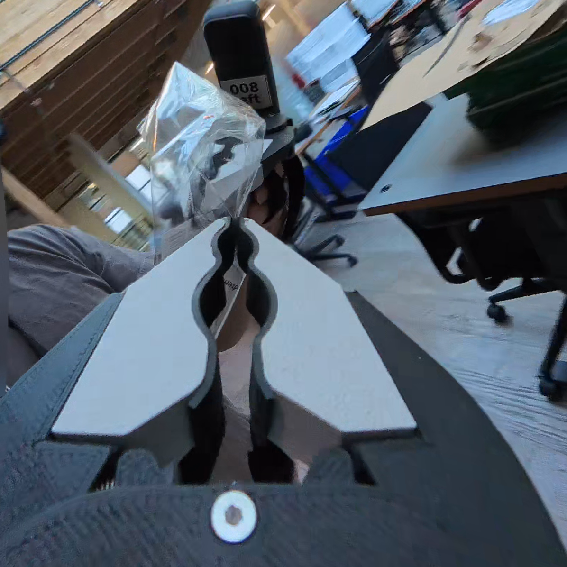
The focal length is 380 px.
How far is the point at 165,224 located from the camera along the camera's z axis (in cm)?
17.0

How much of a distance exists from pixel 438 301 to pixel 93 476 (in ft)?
6.79

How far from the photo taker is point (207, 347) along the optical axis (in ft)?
0.26

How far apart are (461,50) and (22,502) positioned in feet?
3.23

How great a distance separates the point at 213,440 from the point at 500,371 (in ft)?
4.98

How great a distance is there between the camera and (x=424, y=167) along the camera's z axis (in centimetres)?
103.9

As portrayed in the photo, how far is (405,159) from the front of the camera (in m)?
1.16

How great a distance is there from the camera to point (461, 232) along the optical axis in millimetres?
1092

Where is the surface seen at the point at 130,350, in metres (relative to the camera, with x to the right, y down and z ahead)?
(-0.032, 0.013, 0.078)

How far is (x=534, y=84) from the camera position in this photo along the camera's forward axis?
32.24 inches

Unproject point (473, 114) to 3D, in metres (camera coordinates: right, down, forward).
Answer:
(0.446, -0.414, 0.943)

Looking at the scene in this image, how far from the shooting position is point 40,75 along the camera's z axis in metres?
4.15

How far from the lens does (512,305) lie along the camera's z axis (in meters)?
1.69

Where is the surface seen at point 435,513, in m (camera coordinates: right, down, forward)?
(0.020, 0.031, 0.060)

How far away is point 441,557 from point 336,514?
13 mm

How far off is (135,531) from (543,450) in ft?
5.03

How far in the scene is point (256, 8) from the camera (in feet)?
0.84
